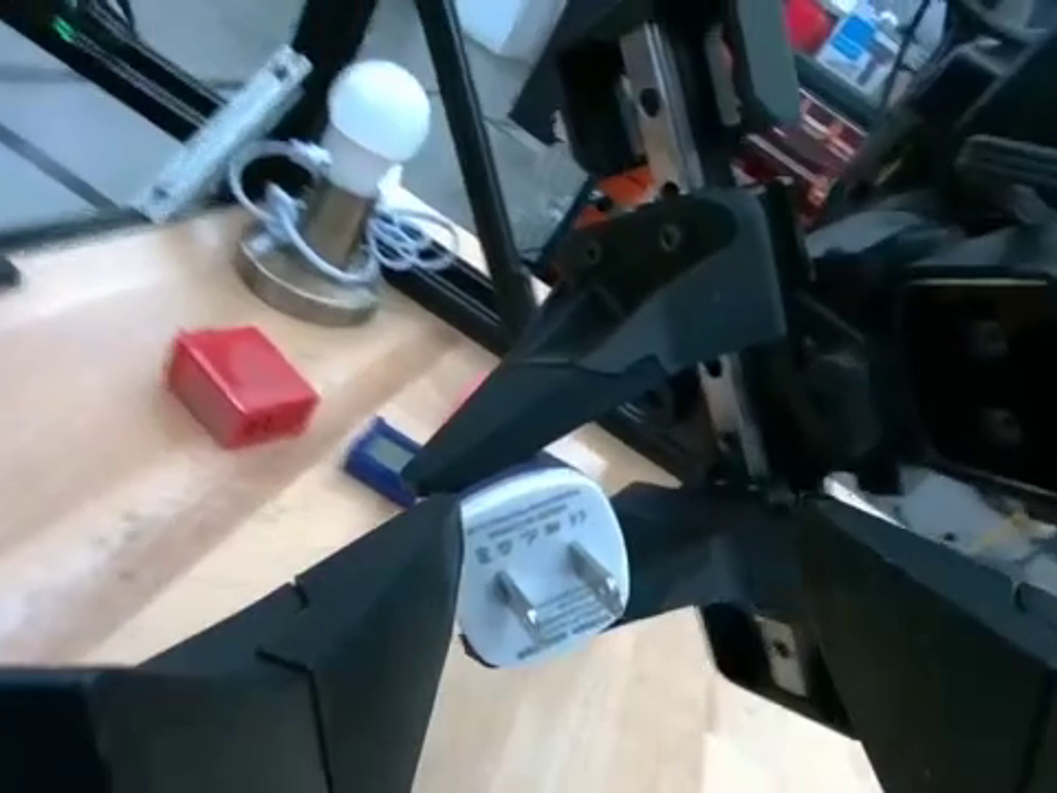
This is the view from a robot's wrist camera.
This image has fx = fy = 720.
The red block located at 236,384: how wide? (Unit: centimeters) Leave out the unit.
6.3
